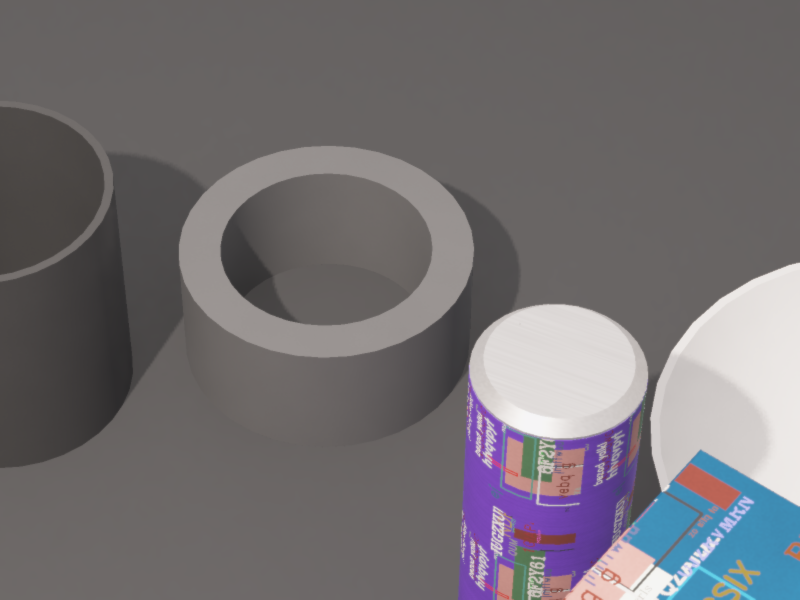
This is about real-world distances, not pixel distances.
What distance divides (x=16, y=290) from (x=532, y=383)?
187 mm

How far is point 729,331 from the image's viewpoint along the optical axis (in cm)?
85.5

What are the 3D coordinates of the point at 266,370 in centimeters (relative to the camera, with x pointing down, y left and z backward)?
(2.4, 4.6, -84.1)

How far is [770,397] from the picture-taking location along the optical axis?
864mm

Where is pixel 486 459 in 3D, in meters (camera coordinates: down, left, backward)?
(0.048, -0.026, -0.724)

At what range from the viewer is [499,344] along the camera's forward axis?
71.9 cm

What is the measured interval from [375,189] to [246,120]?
0.358 ft

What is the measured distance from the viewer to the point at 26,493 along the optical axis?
0.849m

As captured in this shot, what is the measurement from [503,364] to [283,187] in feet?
0.662

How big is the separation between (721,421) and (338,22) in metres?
0.274

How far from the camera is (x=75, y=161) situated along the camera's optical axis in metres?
0.852

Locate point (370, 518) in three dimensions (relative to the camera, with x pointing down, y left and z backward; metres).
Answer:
(0.076, 0.010, -0.843)

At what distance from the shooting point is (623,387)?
0.708 metres

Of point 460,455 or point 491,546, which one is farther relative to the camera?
point 460,455

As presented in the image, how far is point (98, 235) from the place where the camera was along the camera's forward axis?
0.810 m

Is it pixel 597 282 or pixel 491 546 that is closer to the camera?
pixel 491 546

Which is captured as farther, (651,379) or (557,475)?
(651,379)

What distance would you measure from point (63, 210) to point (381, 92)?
0.172 meters

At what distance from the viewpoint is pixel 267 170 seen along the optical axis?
2.929 ft

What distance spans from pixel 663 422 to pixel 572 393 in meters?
0.119

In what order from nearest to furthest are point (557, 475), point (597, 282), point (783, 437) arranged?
point (557, 475) < point (783, 437) < point (597, 282)

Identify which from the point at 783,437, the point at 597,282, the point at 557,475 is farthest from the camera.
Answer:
the point at 597,282

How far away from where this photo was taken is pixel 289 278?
92.2cm
